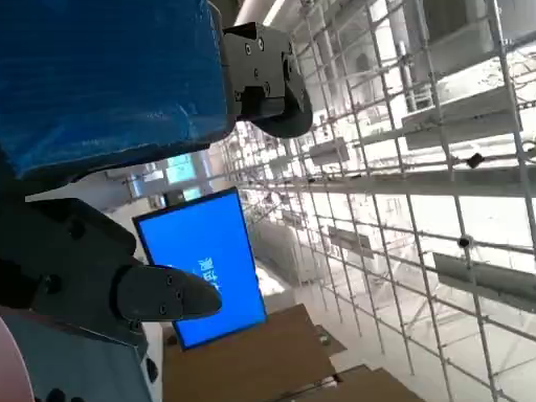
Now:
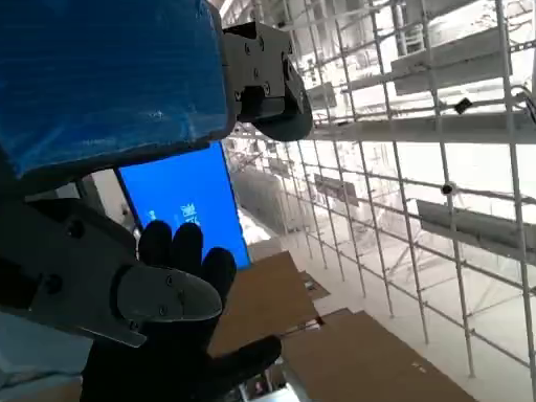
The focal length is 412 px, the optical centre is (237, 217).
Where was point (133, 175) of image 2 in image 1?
[152, 228]
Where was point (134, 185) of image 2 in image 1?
[153, 239]
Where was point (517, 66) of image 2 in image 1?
[527, 122]
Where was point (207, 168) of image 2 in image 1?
[224, 220]
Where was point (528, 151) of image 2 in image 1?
out of view
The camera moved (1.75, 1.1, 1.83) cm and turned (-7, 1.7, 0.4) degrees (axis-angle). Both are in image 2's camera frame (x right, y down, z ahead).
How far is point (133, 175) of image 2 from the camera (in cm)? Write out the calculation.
In image 1: (152, 228)
Lens distortion: small
Corrected for the turn = (152, 228) rotated by (7, -1.7, -0.4) degrees = (139, 178)
Disparity in x = 139 - 133 = 6 px, too small to triangulate
Estimated depth ~ 139.5 cm
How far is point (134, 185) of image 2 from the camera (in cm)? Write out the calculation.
In image 1: (153, 239)
Lens distortion: small
Corrected for the turn = (153, 239) rotated by (7, -1.7, -0.4) degrees = (140, 189)
Disparity in x = 140 - 134 = 6 px, too small to triangulate
Estimated depth ~ 140.4 cm
